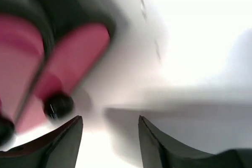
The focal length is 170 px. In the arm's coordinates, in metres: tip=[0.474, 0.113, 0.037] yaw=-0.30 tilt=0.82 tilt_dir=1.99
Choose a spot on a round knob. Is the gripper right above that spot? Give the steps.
Round knob: pixel (58, 106)
Going straight down, the gripper lands at: (122, 113)
Offset right in the picture: about -0.046 m
Offset up in the picture: about 0.010 m
Picture right, in the arm's axes = (cos(yaw), sin(yaw)) = (cos(-0.30), sin(-0.30)) = (0.955, -0.296)
Picture up, in the arm's axes = (-sin(yaw), cos(yaw)) = (0.296, 0.955)
Move = offset right * picture right + offset up * picture up = -0.046 * (0.955, -0.296) + 0.010 * (0.296, 0.955) = (-0.041, 0.023) m
Target = tip + move = (0.474, 0.113) + (-0.041, 0.023) = (0.433, 0.136) m
Distance to move = sqrt((-0.041)^2 + 0.023^2) = 0.047 m
Lined up (within 0.02 m)? 0.047 >= 0.02, so no
